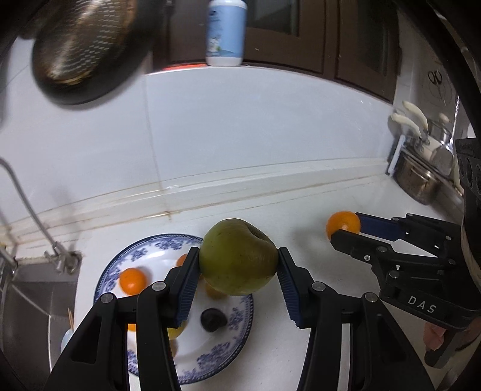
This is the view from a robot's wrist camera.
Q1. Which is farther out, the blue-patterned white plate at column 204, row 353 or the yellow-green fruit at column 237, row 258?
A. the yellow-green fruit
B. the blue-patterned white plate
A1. B

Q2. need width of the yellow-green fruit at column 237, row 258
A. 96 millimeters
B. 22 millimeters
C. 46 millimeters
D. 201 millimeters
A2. C

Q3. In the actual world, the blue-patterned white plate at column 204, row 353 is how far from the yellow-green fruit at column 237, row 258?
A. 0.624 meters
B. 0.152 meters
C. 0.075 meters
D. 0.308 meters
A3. B

